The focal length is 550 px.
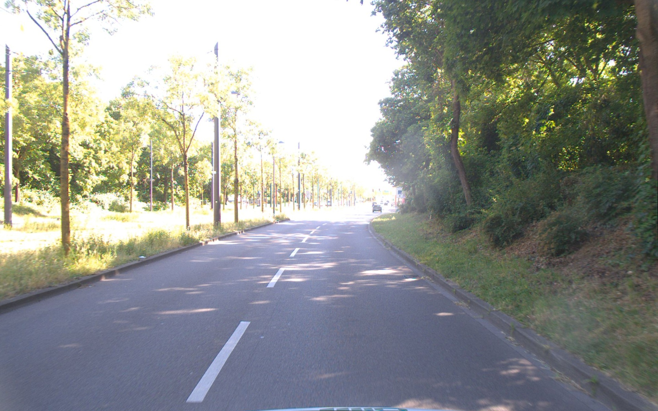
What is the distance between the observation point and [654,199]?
7.85 metres

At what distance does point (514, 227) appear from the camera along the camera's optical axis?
13.2m

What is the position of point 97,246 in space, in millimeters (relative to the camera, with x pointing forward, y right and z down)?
(12471, -5341, 946)

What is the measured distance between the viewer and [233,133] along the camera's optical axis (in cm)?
3327

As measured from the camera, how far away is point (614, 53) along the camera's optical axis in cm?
959

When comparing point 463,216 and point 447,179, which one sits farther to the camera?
point 447,179

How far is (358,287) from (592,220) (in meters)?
4.81

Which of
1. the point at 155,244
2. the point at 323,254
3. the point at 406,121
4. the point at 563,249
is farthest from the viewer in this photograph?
the point at 406,121

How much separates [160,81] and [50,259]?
1379 cm

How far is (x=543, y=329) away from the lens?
20.2ft

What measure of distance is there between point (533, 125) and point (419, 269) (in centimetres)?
659

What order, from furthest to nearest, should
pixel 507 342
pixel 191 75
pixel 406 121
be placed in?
pixel 406 121, pixel 191 75, pixel 507 342

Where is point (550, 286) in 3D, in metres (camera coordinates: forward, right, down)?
(8.20, 3.20, 1.20)

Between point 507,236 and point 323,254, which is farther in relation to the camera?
point 323,254

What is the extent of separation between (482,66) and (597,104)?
6.06m

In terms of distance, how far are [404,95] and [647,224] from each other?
34.7 m

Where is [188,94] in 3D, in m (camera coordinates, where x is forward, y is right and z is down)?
(22.52, -5.94, -4.17)

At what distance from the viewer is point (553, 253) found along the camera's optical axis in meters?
10.1

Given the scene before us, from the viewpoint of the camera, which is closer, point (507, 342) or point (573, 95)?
point (507, 342)

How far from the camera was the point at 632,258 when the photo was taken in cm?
809

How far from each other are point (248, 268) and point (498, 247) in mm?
5966

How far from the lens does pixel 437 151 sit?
19.0 meters

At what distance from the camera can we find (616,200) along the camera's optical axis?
32.8ft
